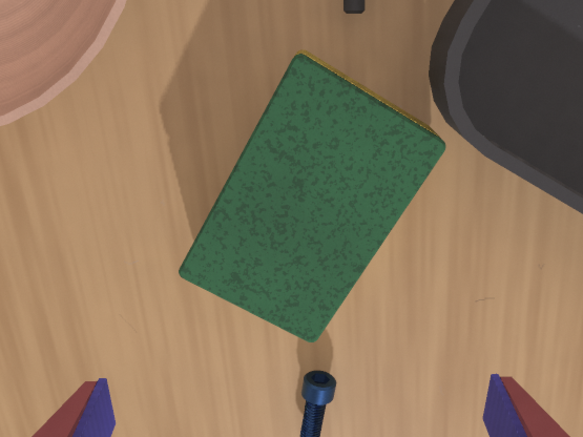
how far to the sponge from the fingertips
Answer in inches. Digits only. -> 4.2
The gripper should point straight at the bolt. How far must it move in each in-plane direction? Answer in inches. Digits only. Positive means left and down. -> (-0.2, 4.1)
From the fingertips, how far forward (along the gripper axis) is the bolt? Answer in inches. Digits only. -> 4.4
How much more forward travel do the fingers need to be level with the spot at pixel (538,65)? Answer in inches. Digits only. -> 5.3
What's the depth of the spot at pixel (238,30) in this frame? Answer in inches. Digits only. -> 8.7
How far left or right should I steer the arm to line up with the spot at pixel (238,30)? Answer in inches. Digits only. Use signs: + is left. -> 0.9
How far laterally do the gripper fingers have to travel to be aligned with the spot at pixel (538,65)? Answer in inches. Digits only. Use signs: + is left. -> -3.6
